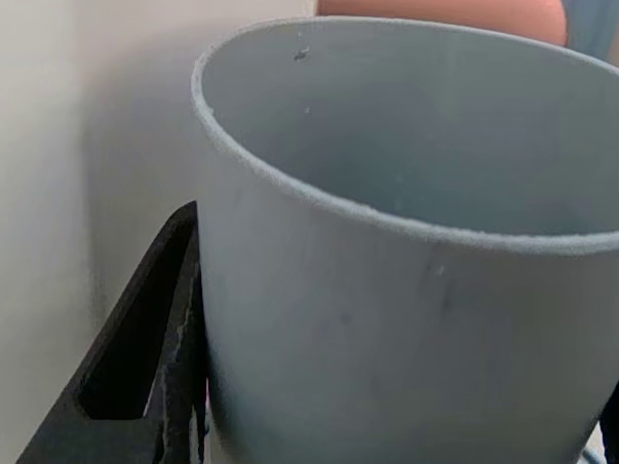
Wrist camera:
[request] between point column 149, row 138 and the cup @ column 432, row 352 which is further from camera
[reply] Point column 149, row 138.
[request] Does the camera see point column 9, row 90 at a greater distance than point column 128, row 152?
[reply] No.
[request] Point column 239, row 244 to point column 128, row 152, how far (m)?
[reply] 0.046 m.
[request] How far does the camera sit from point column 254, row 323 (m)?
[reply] 0.088 m.
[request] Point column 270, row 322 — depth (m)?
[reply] 0.085 m.
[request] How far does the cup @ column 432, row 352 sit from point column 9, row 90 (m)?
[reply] 0.070 m.
